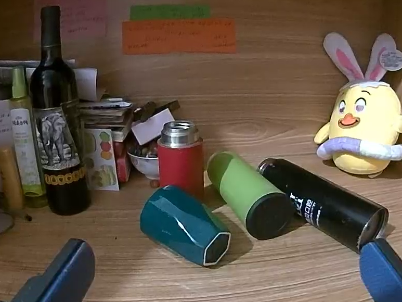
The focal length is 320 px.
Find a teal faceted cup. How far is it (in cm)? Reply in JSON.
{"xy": [184, 226], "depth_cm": 33.3}
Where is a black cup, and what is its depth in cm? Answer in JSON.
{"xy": [324, 205], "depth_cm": 38.1}
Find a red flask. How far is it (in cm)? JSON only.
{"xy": [180, 161], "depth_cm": 40.6}
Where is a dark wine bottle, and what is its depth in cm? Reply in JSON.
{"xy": [59, 127], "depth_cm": 38.3}
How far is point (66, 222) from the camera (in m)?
0.410
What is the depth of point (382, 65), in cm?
55.8
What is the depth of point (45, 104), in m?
0.369
